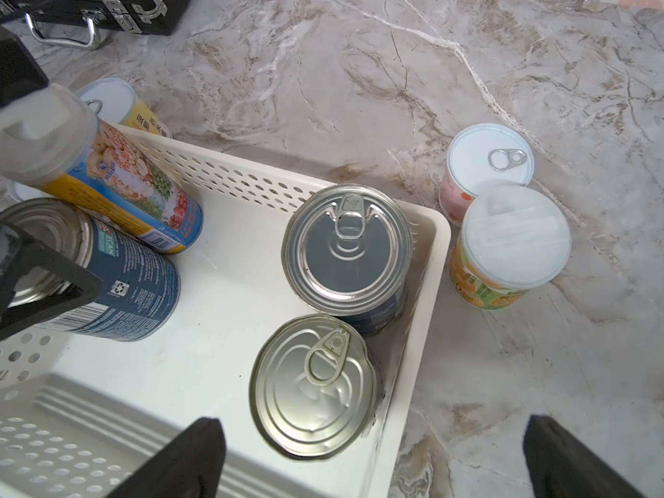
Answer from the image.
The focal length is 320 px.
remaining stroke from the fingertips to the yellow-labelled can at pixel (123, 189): 7.2 inches
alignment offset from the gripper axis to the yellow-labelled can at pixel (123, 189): left 8.0 inches and up 0.6 inches
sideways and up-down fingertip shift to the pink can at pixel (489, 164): right 3.8 inches and up 1.0 inches
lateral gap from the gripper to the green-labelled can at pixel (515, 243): right 3.8 inches
